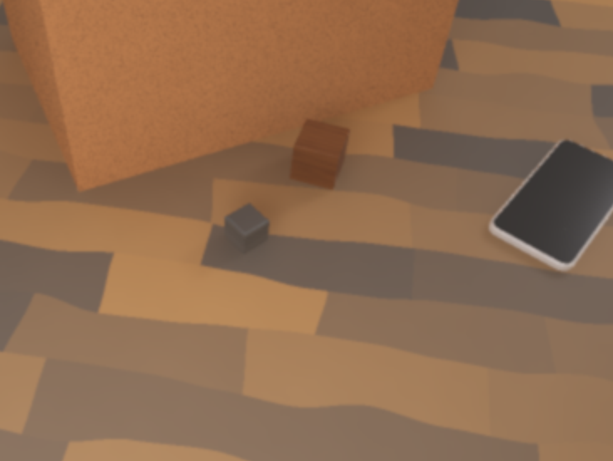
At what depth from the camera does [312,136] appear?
0.630 metres

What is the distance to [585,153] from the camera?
0.698 metres

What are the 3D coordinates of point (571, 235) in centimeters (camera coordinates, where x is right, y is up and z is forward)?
(21.9, -0.4, 62.5)

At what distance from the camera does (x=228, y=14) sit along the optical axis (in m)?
0.563

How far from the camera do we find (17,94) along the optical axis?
69.4 centimetres

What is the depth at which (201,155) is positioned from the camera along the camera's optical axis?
0.659 meters

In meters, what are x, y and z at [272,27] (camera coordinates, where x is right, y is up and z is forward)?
(-0.030, 0.170, 0.595)

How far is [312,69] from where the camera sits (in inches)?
25.70

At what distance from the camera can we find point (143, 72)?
560mm

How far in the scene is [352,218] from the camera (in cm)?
62.4

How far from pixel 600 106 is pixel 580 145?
0.082 meters

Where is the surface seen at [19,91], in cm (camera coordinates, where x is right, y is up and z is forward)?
(-29.5, 14.4, 69.8)

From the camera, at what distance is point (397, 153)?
2.253 feet
